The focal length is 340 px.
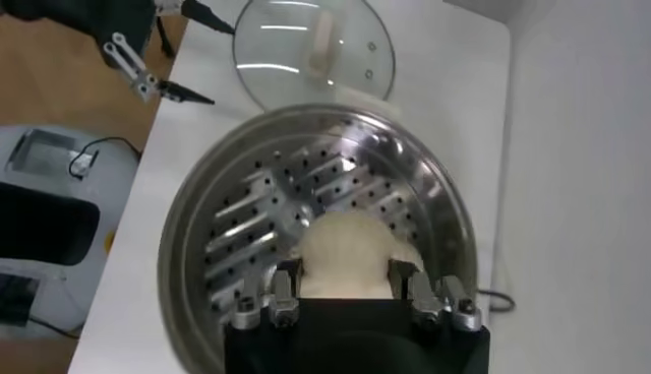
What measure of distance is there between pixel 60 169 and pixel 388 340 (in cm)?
114.4

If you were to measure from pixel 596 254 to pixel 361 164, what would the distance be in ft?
1.046

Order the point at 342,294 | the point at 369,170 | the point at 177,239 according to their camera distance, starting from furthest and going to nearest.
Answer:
the point at 369,170 → the point at 177,239 → the point at 342,294

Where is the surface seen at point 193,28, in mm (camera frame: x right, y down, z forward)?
(-222, -266, 550)

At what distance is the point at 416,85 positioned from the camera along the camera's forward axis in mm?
619

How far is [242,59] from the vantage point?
0.557m

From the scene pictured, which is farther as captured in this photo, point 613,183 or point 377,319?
point 613,183

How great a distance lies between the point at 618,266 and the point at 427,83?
402 mm

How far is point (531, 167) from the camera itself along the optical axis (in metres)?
0.567

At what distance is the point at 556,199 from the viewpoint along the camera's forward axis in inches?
19.70

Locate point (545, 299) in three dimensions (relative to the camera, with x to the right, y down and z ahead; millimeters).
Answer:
(303, 152, 469)

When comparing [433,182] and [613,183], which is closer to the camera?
[433,182]

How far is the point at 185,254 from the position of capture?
0.312 metres

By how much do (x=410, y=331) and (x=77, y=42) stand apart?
164.4 cm

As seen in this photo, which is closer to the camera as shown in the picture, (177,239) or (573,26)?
(177,239)

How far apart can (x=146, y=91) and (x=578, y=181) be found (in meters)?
0.570

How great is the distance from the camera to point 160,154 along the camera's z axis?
0.501m

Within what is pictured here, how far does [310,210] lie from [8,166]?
98.9 cm

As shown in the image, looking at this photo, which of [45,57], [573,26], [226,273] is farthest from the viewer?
[45,57]

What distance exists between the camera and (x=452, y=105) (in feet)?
2.057

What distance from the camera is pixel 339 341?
0.439 feet

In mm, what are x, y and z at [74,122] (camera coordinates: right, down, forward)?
(-943, -254, 1238)

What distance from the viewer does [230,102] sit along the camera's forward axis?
539 mm
